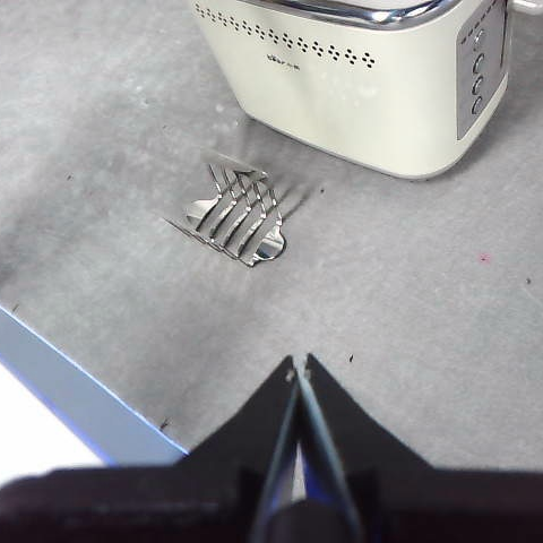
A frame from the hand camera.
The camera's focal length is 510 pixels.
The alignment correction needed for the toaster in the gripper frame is 6.1 centimetres right and 6.3 centimetres up.
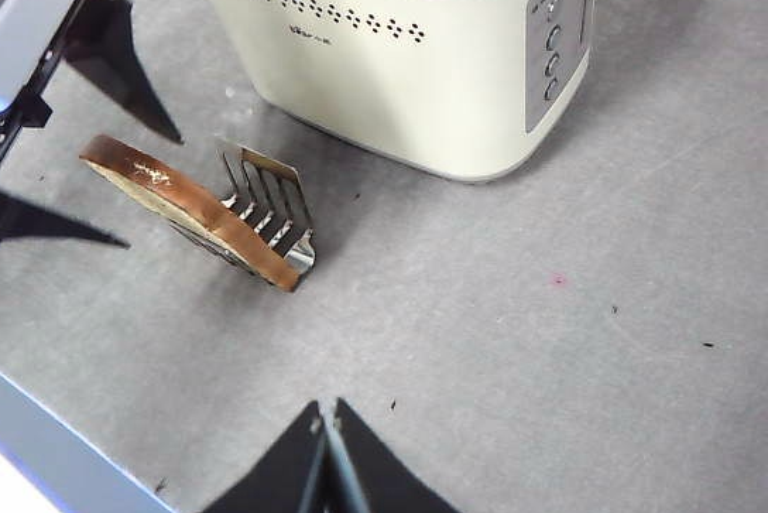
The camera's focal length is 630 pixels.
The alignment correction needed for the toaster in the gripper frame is 6.1 centimetres right and 6.3 centimetres up.
